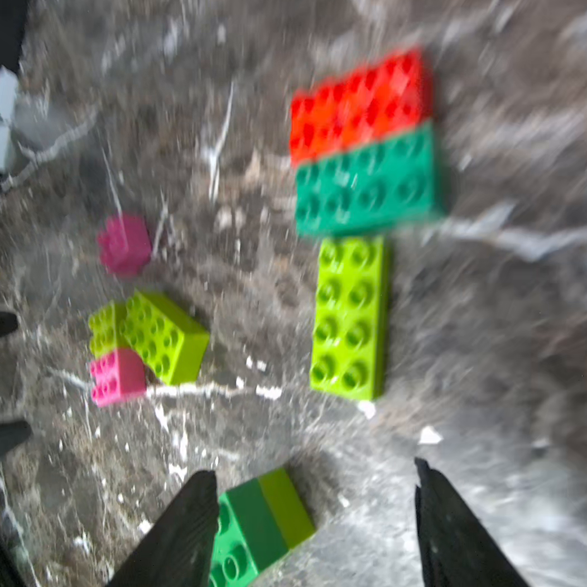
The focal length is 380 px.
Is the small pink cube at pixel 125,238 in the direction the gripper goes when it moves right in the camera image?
No.
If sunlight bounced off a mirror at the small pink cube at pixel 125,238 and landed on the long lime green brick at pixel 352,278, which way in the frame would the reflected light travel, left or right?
Right.
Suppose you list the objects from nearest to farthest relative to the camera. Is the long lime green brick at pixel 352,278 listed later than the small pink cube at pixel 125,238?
No.
